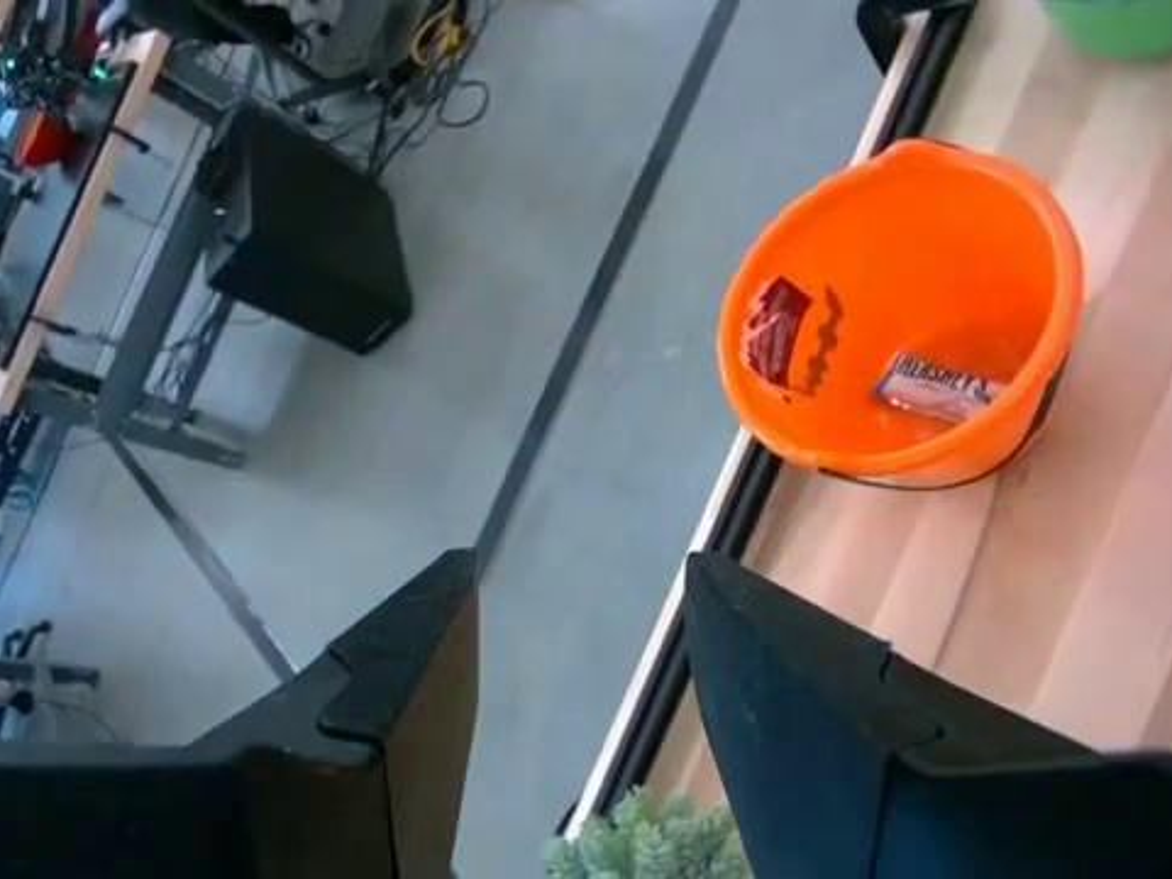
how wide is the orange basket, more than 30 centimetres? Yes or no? No.
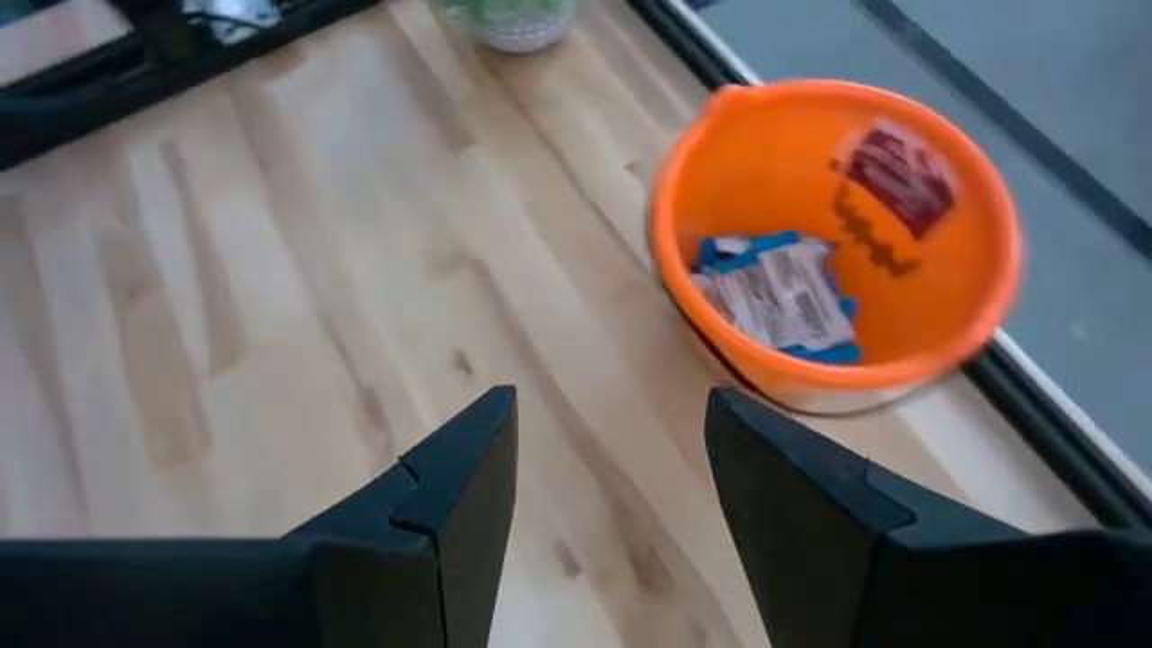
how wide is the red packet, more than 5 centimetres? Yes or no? No.
